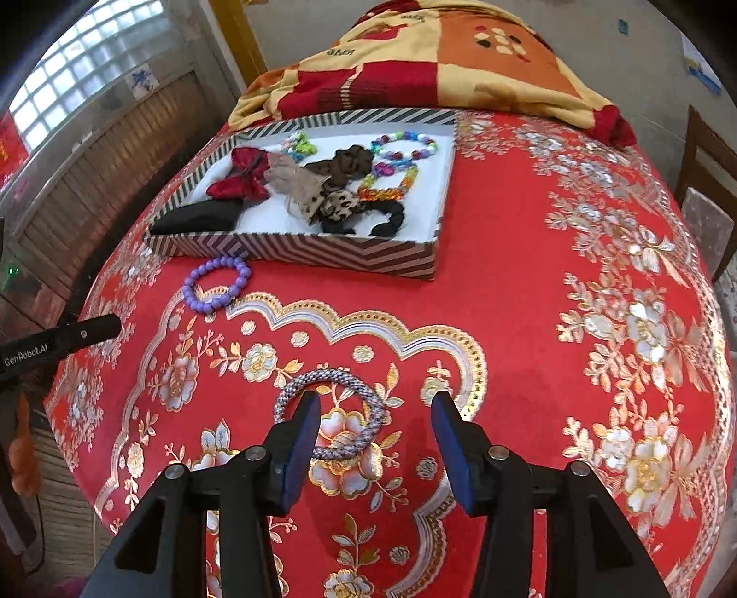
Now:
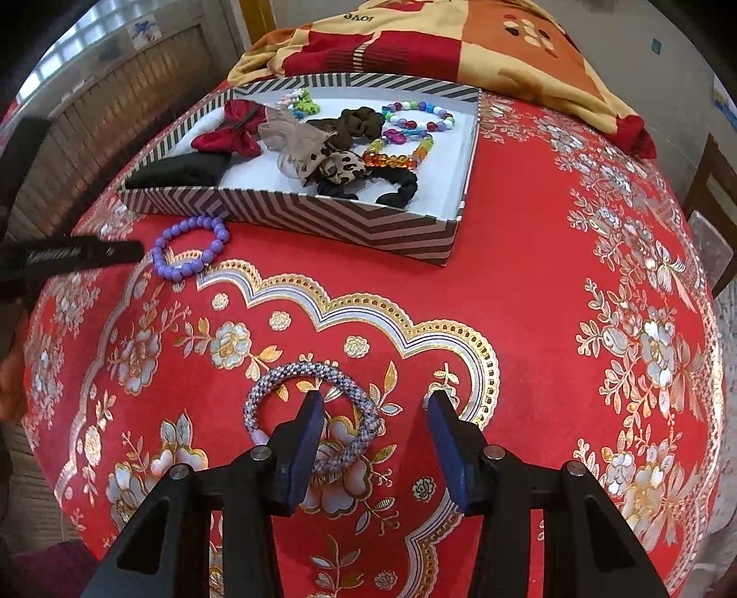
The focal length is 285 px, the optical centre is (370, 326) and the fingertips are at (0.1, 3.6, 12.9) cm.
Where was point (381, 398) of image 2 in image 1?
[386, 394]
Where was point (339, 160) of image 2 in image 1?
[336, 199]
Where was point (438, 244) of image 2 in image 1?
[422, 262]
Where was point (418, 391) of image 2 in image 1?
[416, 386]
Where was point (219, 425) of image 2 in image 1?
[253, 428]
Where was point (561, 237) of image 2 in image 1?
[539, 239]
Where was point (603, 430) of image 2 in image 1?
[593, 408]
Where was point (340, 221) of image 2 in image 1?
[340, 252]
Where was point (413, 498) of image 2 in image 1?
[418, 477]
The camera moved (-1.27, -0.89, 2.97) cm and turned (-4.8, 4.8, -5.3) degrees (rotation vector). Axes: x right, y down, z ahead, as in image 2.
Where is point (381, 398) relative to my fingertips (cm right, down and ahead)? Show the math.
Match in image 1: (386, 394)
Lens distortion: small
Without the rotation = (386, 394) rotated by (4.8, -4.8, 5.3) degrees = (357, 369)
Disparity in y = 369 − 398 = -29 px
Pixels from centre = 369 − 326 = 43 px
Depth = (focal length × move down − pixels from centre × move ahead) ÷ disparity = (285 × (-0.89) − 43 × 2.97) ÷ (-29) = (-253.65 − 127.71) ÷ (-29) = -381.36 ÷ (-29) = 13.2 cm
Right of the camera = (x − centre x) × depth ÷ focal length = (381 − 370) × 13.2 ÷ 285 = 0.5 cm
Down from the camera = (y − centre y) × depth ÷ focal length = (398 − 326) × 13.2 ÷ 285 = 3.3 cm
From the fingertips = (right, down, depth) − fingertips = (0.5, 3.3, 13.2) − (0.1, 3.6, 12.9) = (0.4, -0.3, 0.3) cm
Would the fingertips close on that exact spot? yes
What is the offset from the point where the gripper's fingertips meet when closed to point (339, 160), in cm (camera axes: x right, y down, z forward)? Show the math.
Match in image 1: (336, 199)
Lens distortion: too large to triangulate
Depth by eye ≈ 16.7 cm
Right of the camera ≈ -2.1 cm
Down from the camera ≈ -11.1 cm
From the fingertips = (right, down, depth) − fingertips = (-2.1, -11.1, 16.7) − (0.1, 3.6, 12.9) = (-2.2, -14.7, 3.8) cm
Would the fingertips close on that exact spot? no
